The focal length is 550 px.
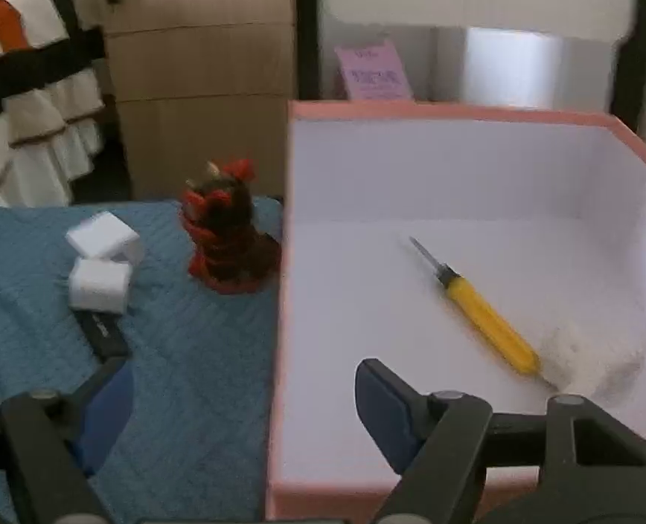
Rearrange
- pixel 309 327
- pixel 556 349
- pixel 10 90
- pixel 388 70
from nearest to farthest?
pixel 556 349 → pixel 309 327 → pixel 10 90 → pixel 388 70

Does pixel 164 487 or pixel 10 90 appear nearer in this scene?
pixel 164 487

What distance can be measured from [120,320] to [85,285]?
0.128 feet

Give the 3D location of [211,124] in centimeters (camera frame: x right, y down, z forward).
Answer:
(-21.7, -27.4, 105.6)

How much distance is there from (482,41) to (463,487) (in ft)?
3.720

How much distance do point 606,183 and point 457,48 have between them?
87.8 cm

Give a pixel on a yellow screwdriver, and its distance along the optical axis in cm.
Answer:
(488, 325), 38.9 cm

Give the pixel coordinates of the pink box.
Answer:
(289, 314)

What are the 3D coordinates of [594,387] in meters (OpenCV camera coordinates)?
(0.176, 0.080, 0.319)

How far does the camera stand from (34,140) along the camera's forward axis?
0.765 metres

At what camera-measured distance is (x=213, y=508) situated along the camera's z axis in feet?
0.937

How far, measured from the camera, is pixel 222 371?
36.4cm

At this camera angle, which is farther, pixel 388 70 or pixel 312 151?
pixel 388 70

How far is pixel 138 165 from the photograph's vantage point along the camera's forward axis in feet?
3.614

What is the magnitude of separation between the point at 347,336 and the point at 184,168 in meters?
0.824

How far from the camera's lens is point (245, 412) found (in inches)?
13.28

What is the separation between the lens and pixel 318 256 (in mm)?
461

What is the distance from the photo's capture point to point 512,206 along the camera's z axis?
49.6 centimetres

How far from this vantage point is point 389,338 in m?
0.394
